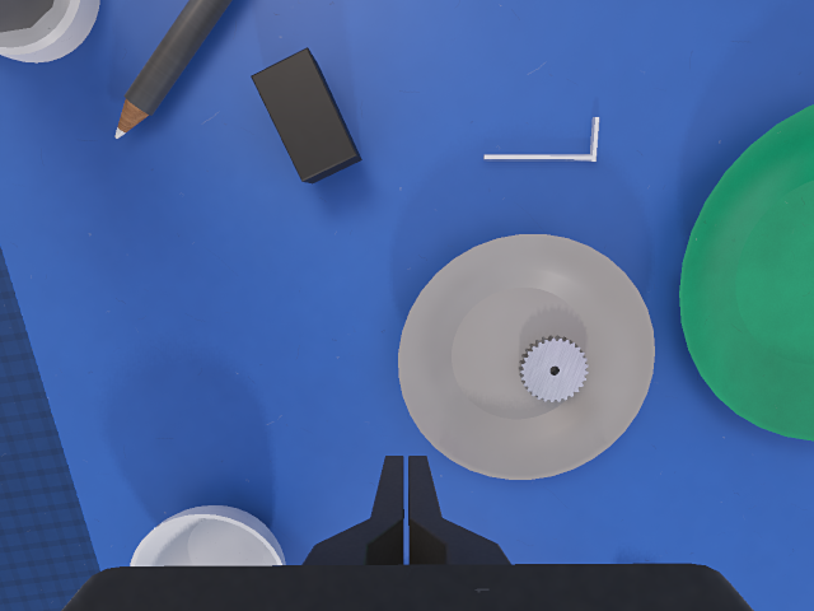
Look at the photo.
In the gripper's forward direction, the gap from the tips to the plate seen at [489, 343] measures 21.8 cm.
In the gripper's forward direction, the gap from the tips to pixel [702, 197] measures 22.3 cm.
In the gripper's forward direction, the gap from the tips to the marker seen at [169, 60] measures 20.5 cm.
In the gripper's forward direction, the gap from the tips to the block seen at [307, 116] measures 18.4 cm.
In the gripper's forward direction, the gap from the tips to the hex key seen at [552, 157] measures 21.8 cm.
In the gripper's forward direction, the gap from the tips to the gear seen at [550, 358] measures 21.1 cm.
